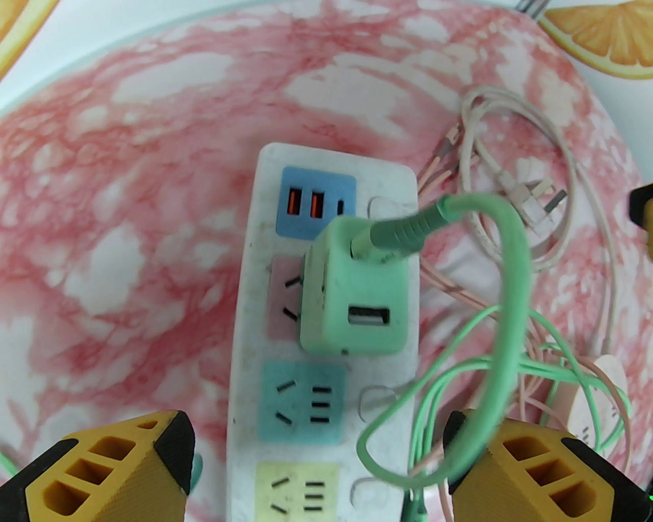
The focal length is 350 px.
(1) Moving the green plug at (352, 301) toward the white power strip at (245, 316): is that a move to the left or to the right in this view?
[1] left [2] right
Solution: [1] left
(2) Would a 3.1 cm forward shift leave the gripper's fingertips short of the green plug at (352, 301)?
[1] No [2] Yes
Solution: [1] No
